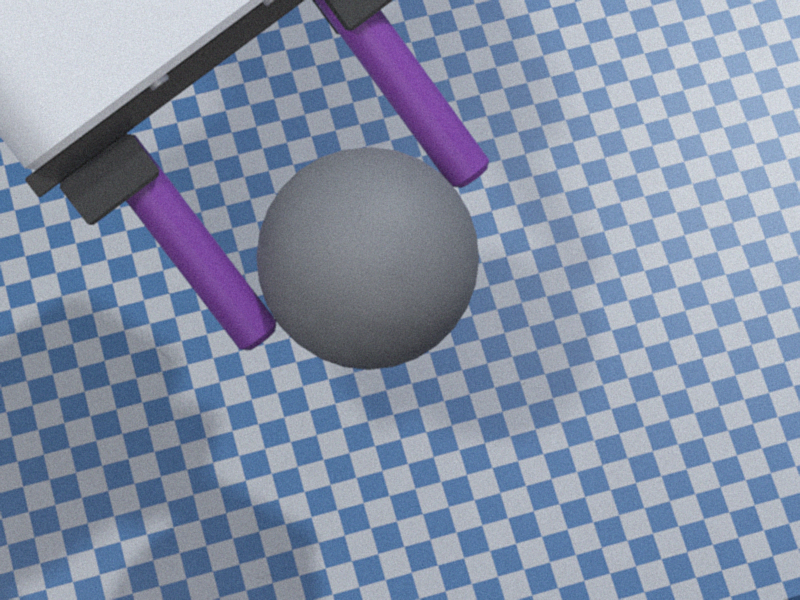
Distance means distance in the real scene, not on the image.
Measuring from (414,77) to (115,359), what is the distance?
0.169m

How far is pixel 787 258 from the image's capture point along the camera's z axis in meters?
0.621

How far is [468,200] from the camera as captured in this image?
62.6 cm

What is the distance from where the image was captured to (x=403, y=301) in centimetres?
46.8

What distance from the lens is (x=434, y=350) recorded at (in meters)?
0.608

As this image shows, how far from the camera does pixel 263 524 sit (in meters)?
0.587

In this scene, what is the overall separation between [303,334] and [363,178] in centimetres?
4.2

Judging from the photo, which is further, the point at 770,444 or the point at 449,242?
the point at 770,444

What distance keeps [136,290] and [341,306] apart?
0.529 feet

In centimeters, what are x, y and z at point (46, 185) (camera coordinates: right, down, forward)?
(-8.6, -2.8, 47.1)

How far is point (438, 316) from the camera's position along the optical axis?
1.560ft

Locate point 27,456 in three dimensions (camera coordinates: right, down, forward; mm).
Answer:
(-115, 48, 593)

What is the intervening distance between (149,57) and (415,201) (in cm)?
7.3

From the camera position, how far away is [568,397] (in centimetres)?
60.3

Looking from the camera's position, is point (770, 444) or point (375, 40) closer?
point (375, 40)

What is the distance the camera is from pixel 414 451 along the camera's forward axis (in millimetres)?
596

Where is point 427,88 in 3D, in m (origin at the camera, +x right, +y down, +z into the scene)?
(0.007, -0.053, 0.486)

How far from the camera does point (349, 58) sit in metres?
0.643

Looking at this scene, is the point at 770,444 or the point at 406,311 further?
the point at 770,444

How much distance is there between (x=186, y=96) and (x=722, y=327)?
0.626 feet

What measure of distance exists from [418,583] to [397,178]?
0.159 m
